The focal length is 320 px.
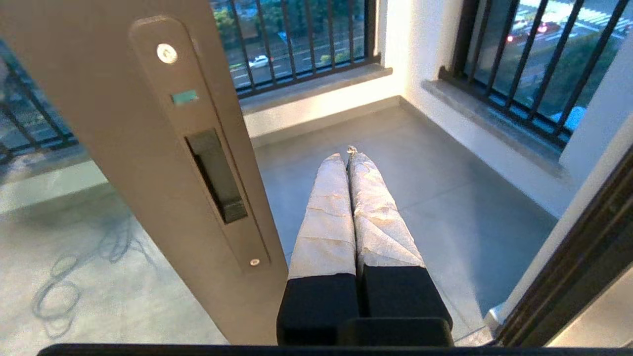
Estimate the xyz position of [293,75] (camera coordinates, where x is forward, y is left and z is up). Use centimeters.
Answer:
(196.2, 13.9, 66.0)

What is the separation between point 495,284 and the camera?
4.139 feet

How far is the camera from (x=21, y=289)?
1387 mm

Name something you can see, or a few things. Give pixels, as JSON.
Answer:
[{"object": "dark recessed handle", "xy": [214, 172]}]

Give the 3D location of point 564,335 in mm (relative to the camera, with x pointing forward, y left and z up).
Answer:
(862, -673, -410)

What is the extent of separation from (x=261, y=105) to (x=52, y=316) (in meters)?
1.363

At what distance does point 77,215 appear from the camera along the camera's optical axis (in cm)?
167.0

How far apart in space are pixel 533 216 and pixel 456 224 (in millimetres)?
356

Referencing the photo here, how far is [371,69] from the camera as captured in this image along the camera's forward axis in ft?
6.798

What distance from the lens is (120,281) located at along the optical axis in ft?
4.540

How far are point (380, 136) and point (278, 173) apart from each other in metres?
0.672

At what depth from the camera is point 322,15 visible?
1831 millimetres

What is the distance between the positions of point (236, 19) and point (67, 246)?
1403mm

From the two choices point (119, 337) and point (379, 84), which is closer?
point (119, 337)

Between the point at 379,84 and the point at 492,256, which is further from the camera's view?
the point at 379,84

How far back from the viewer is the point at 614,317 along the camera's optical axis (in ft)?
2.354

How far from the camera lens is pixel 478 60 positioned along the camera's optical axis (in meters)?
1.668

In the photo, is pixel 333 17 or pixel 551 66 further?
pixel 333 17
